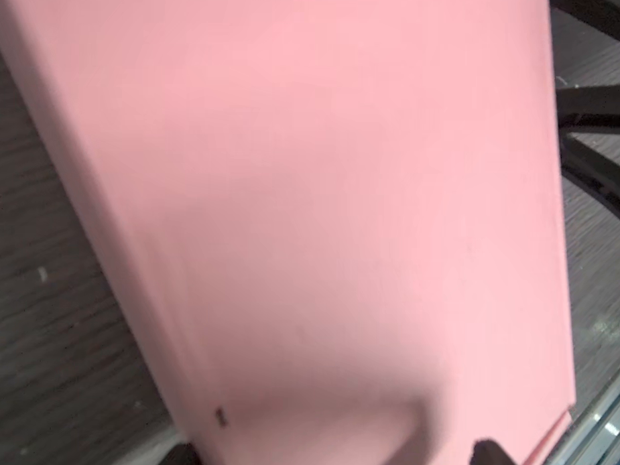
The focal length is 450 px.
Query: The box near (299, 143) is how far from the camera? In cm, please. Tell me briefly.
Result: Along the camera's viewing axis, the box near (299, 143) is 7.2 centimetres out.
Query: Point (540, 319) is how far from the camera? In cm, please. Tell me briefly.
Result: Along the camera's viewing axis, point (540, 319) is 11.6 centimetres out.
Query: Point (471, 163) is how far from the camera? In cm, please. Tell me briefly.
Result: Along the camera's viewing axis, point (471, 163) is 9.5 centimetres out.
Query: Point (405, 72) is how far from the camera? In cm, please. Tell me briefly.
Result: Along the camera's viewing axis, point (405, 72) is 8.1 centimetres out.
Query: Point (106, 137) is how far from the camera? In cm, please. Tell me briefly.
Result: Along the camera's viewing axis, point (106, 137) is 5.6 centimetres out.
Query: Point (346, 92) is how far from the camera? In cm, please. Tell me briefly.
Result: Along the camera's viewing axis, point (346, 92) is 7.5 centimetres out.
